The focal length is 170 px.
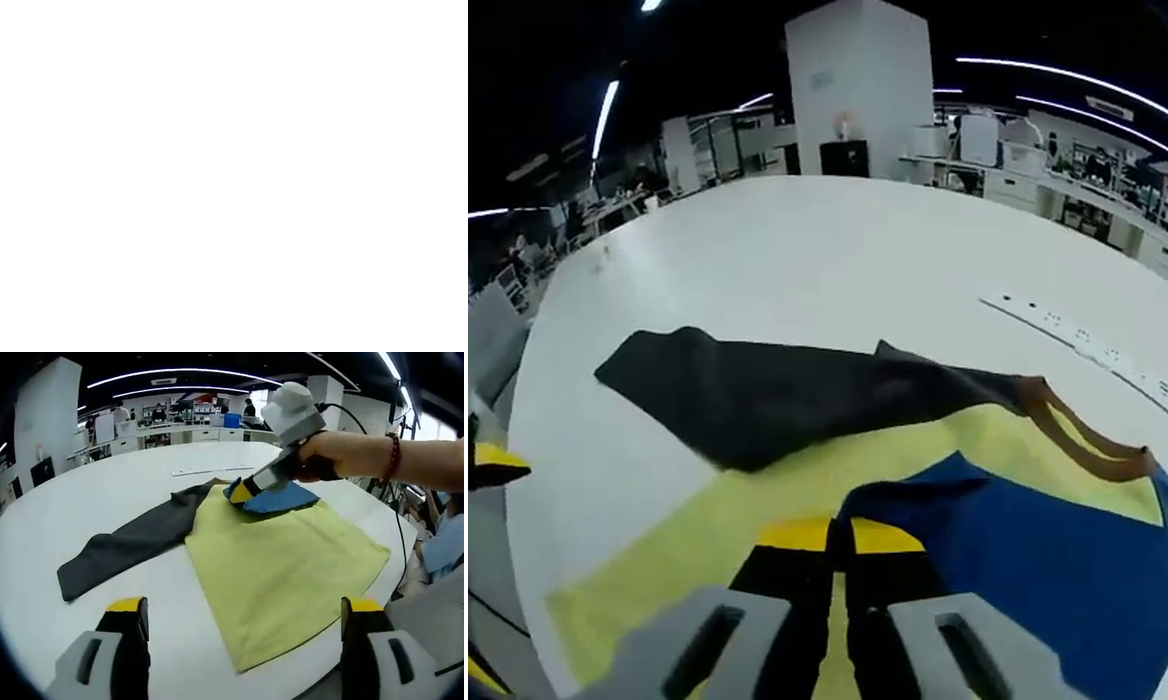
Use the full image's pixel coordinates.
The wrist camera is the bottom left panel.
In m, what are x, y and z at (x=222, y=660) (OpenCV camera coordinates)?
(-0.012, 0.130, 0.128)

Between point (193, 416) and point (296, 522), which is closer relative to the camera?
point (296, 522)

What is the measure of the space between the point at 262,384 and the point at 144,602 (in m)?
7.110

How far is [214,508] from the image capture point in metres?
0.340

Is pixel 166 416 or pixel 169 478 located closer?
pixel 169 478

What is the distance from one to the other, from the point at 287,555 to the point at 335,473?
139 millimetres

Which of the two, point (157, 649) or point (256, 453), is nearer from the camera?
point (157, 649)

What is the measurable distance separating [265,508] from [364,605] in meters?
0.274

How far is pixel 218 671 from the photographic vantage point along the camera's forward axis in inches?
4.62

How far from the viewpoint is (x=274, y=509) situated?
13.13 inches

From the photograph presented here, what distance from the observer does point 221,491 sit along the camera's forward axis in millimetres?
390

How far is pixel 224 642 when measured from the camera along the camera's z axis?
14.4 centimetres

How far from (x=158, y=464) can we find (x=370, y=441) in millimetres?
679

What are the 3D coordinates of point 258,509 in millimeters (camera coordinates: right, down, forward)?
(51, -33, 326)

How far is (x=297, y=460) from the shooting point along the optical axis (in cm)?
18.4

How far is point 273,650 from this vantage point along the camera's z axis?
13.4 cm

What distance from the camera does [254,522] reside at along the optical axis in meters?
0.309

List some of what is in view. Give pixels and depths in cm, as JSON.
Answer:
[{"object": "dark sleeve", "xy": [130, 546], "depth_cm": 23.5}, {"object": "blue sleeve", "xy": [279, 498], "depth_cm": 37.8}]
